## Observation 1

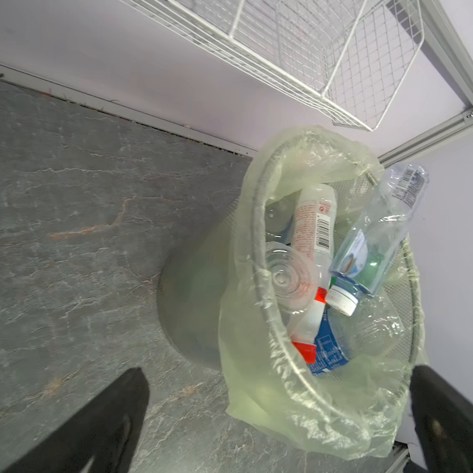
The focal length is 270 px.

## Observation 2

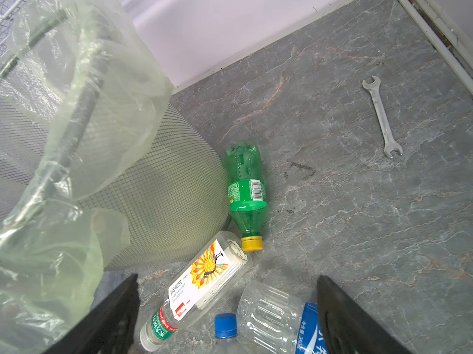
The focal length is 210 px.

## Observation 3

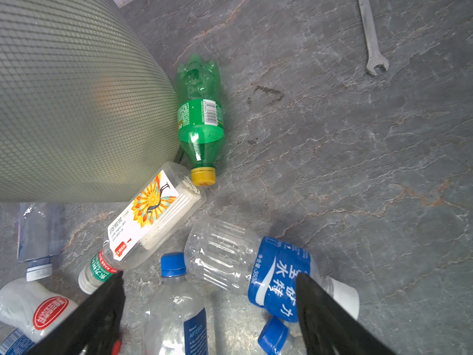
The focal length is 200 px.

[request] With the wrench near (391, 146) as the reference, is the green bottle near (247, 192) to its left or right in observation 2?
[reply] Left.
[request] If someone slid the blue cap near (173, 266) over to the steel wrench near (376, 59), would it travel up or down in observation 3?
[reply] Up.
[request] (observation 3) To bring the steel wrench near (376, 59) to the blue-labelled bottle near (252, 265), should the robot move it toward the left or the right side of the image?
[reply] Left.
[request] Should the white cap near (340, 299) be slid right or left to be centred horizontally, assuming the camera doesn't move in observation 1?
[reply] Left.
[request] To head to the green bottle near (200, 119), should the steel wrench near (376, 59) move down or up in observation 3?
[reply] Down.
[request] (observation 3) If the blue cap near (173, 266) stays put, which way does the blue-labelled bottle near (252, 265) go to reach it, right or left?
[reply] Left.
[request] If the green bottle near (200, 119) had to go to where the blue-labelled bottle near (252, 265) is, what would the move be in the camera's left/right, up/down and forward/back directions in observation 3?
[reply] 2.0 in to the right / 5.6 in down / 2.0 in back.
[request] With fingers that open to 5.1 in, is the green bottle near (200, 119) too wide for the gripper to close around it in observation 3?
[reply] No.
